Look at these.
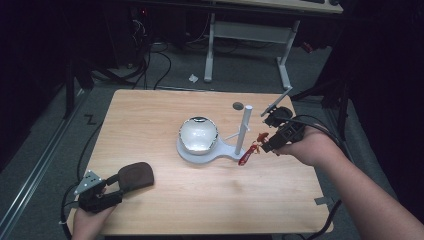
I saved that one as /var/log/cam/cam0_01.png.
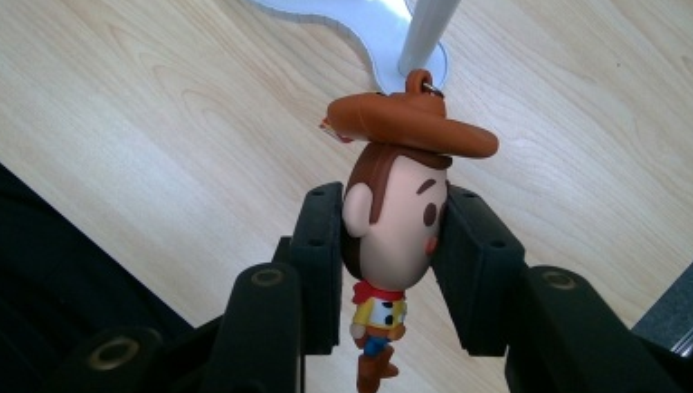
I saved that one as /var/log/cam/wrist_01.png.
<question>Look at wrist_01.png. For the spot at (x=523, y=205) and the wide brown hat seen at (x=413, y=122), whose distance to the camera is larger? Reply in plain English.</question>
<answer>Ranking the spot at (x=523, y=205) and the wide brown hat seen at (x=413, y=122) by depth, the farther comes out as the spot at (x=523, y=205).</answer>
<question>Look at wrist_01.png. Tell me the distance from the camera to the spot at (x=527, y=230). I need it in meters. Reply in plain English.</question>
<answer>The distance from the camera to the spot at (x=527, y=230) comes out to 0.313m.</answer>
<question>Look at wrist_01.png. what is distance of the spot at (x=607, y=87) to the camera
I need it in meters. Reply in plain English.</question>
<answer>The camera sees the spot at (x=607, y=87) at a depth of 0.309m.</answer>
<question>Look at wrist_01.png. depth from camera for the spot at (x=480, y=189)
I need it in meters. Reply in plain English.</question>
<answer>The photo places the spot at (x=480, y=189) at a depth of 0.312m.</answer>
